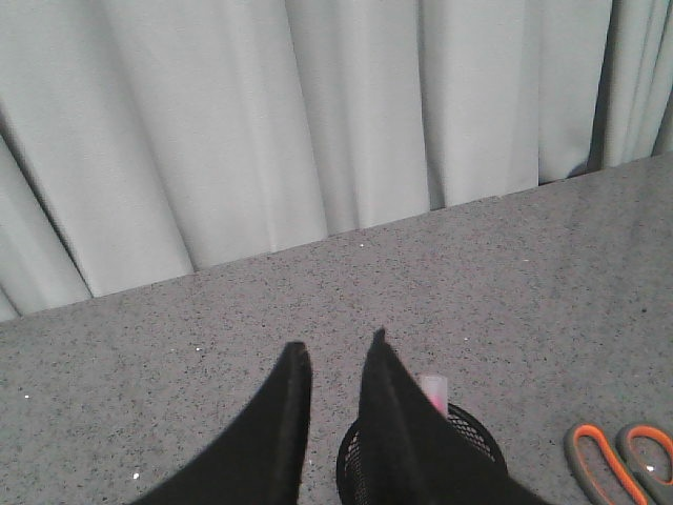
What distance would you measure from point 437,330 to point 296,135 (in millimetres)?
236

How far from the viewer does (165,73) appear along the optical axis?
48.9cm

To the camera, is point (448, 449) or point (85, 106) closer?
point (448, 449)

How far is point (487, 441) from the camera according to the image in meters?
0.291

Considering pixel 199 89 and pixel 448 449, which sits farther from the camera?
pixel 199 89

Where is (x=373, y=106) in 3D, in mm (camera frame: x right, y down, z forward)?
(38, -129, 537)

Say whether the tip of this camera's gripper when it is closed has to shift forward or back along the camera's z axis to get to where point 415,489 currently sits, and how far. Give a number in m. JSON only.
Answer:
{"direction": "back", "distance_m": 0.053}

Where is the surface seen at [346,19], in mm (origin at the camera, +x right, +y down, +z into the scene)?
(9, -200, 493)

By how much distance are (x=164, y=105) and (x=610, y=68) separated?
531 millimetres

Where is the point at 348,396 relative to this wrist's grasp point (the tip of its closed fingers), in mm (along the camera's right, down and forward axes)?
(10, 103, 313)

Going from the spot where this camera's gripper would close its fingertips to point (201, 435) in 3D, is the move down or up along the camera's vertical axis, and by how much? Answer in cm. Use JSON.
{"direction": "down", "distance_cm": 12.6}

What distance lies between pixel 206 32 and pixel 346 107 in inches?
6.15

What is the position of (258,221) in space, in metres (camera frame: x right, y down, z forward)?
(-0.089, -0.011, 0.584)

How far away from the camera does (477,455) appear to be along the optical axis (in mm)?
73

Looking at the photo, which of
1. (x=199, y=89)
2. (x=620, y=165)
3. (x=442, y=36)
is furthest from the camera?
(x=620, y=165)

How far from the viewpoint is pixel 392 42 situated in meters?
0.515

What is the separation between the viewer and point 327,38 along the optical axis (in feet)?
1.664

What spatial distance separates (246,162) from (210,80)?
0.297 feet

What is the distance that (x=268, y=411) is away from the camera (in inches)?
3.22

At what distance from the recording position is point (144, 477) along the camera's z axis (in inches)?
15.12

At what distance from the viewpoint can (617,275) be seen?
1.723ft

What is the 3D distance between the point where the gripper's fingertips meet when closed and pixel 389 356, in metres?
0.018

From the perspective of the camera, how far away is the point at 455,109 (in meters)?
0.582

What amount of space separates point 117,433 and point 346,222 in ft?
1.089

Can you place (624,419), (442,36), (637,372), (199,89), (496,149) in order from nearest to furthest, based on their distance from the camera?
(624,419) < (637,372) < (199,89) < (442,36) < (496,149)

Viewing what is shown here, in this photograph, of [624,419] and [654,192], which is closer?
[624,419]

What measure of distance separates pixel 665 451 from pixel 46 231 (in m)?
0.547
